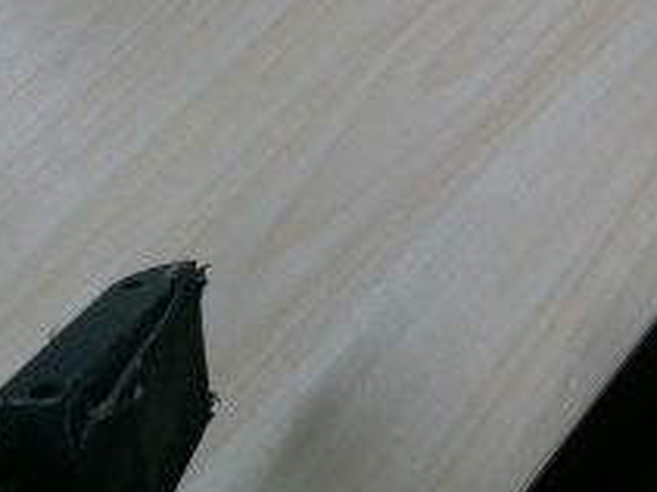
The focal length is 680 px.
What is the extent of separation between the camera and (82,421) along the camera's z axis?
0.217 ft

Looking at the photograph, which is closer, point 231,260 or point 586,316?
point 586,316

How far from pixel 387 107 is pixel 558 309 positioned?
0.06 metres

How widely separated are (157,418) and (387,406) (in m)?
0.05

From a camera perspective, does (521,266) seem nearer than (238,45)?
Yes

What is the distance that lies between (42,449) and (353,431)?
61mm

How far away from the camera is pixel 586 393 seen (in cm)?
10.8

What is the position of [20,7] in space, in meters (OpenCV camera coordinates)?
(-0.081, -0.063, 0.187)

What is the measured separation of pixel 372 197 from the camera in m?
0.14

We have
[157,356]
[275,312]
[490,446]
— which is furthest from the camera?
[275,312]

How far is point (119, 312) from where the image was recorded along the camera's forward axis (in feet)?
0.26

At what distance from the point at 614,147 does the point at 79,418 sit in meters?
0.10

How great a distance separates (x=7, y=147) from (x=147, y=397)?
111 millimetres

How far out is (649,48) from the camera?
5.28 inches

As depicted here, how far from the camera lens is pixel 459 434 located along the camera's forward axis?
111 mm

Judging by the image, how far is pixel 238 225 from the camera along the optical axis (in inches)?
5.50

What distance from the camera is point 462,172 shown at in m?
0.13

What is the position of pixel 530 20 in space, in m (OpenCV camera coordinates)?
(0.045, -0.050, 0.145)

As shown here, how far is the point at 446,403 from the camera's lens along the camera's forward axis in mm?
113

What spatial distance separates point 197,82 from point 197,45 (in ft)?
0.04

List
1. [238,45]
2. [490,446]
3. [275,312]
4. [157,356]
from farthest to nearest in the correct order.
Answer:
[238,45], [275,312], [490,446], [157,356]

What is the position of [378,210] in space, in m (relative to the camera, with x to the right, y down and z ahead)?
(0.010, -0.007, 0.133)
